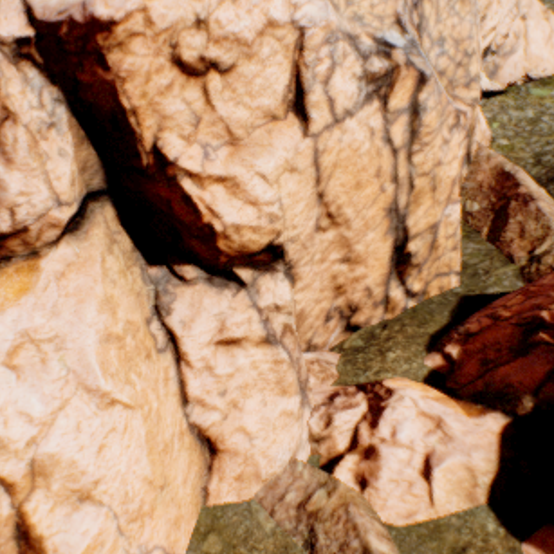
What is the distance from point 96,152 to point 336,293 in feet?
35.2

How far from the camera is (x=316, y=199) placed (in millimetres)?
19680

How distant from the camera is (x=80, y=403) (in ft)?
50.5

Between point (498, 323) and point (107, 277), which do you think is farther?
point (498, 323)

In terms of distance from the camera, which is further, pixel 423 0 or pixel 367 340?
pixel 367 340

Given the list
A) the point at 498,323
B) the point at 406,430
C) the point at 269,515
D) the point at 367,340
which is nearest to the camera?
the point at 269,515

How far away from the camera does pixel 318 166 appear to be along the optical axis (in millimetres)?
19123

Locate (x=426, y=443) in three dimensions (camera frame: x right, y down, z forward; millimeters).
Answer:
(5025, 5628, 19742)

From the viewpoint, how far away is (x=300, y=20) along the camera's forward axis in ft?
60.7

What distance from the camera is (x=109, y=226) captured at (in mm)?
18683

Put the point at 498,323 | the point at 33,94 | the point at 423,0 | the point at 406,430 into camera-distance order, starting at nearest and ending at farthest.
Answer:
the point at 33,94
the point at 406,430
the point at 423,0
the point at 498,323

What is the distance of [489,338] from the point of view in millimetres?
23460

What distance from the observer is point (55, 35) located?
1612 cm

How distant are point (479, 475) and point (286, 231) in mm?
10265

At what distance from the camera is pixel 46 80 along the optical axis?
1658 centimetres

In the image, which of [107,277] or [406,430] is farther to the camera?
[406,430]

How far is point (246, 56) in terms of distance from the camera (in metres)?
17.4

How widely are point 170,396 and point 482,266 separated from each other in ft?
59.4

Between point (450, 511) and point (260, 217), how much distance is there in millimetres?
11209

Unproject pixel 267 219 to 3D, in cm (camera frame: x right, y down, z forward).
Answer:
(-34, -184, 1845)

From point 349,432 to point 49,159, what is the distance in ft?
42.9

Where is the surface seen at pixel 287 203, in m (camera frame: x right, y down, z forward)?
(0.30, -2.40, 18.74)

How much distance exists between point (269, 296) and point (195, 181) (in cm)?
484
